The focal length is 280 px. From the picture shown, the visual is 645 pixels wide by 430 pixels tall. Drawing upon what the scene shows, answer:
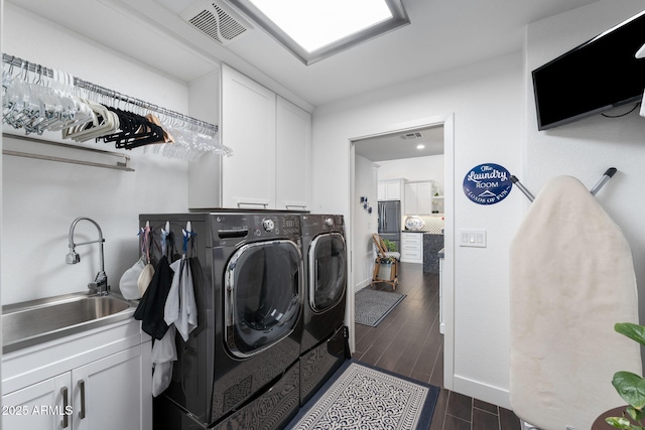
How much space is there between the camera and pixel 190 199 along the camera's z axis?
2121 millimetres

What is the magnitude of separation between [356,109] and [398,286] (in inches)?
133

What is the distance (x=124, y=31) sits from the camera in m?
1.62

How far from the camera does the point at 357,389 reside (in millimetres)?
2088

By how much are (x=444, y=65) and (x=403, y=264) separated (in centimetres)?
532

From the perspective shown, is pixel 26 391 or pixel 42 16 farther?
pixel 42 16

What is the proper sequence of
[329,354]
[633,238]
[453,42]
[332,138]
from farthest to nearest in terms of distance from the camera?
[332,138], [329,354], [453,42], [633,238]

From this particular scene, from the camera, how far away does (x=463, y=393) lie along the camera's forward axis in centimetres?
205

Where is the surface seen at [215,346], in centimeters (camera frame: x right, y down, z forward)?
(-51, 63, 132)

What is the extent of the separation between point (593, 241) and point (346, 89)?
1.98 metres

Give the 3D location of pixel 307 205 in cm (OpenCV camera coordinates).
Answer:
(-15, -9, 277)

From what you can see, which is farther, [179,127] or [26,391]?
[179,127]

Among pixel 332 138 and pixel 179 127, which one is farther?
pixel 332 138

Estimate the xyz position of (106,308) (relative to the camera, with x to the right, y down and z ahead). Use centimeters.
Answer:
(-124, 54, 159)

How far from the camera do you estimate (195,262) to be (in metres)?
1.38

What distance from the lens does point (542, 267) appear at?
57.4 inches

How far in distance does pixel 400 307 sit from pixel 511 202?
235 cm

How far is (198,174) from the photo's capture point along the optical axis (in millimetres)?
2068

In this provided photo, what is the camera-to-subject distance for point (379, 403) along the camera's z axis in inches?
76.2

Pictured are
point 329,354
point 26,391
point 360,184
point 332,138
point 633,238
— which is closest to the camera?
point 26,391

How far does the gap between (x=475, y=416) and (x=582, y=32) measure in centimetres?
242

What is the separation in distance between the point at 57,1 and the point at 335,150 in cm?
199

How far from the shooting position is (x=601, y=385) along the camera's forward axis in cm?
130
